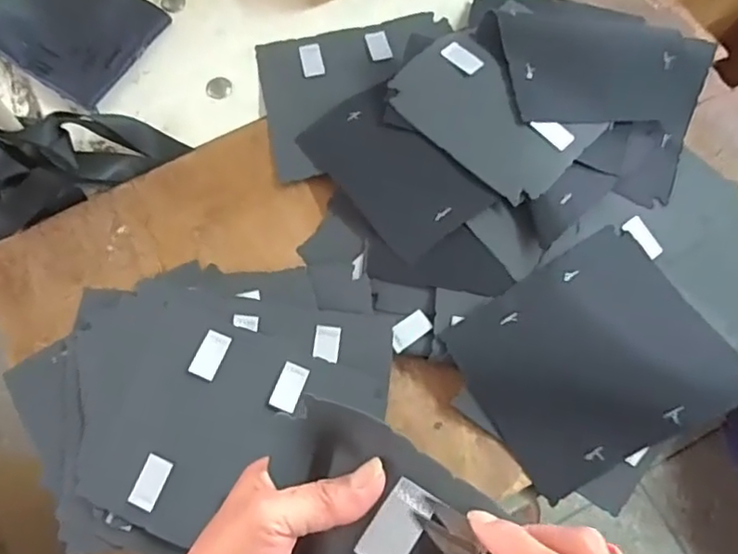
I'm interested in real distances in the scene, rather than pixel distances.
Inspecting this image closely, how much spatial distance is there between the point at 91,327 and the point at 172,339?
75 mm

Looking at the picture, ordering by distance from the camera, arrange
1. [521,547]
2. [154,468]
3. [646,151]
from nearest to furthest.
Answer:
[521,547] < [154,468] < [646,151]

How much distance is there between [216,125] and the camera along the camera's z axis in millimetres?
581

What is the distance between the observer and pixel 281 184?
546 millimetres

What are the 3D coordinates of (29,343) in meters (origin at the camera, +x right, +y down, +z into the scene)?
(-0.287, 0.056, 0.493)

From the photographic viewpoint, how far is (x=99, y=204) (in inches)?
21.03

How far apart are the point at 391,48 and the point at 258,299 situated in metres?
0.293

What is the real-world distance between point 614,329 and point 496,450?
13.6 cm

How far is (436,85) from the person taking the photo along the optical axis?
547 mm

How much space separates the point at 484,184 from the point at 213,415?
0.295m

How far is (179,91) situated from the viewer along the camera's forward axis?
1.920ft

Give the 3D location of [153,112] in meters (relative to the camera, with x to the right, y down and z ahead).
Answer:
(-0.210, -0.160, 0.575)

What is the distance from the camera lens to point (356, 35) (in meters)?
0.610

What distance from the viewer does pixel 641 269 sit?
527 mm

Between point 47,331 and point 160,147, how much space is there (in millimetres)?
192

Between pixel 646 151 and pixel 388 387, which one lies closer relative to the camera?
pixel 388 387

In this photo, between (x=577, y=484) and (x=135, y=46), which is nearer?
(x=577, y=484)

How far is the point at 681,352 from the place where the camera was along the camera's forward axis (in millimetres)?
493

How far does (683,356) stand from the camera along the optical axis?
49.1 cm

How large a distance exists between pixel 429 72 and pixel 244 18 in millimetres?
209

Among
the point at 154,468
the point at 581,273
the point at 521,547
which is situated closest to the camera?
the point at 521,547

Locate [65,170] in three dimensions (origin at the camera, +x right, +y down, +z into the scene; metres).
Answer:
(-0.266, -0.093, 0.515)

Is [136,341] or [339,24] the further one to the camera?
[339,24]
